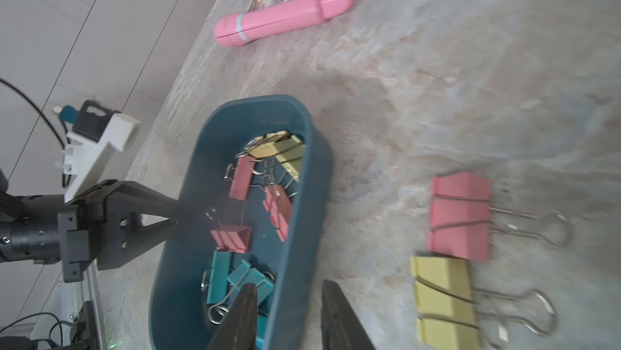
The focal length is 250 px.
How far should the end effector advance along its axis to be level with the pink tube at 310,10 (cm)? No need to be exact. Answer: 27 centimetres from the fingertips.
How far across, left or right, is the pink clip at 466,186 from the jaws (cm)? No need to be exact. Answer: My estimate is 11 centimetres to the right.
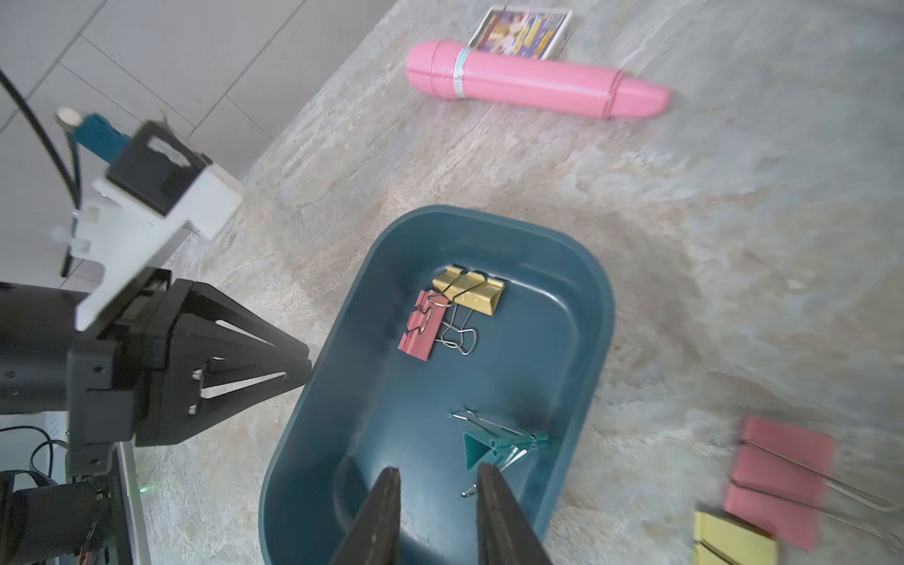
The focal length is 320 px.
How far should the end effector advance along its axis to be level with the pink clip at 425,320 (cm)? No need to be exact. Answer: 16 centimetres from the fingertips.
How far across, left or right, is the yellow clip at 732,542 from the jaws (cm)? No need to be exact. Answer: My estimate is 14 centimetres to the right.
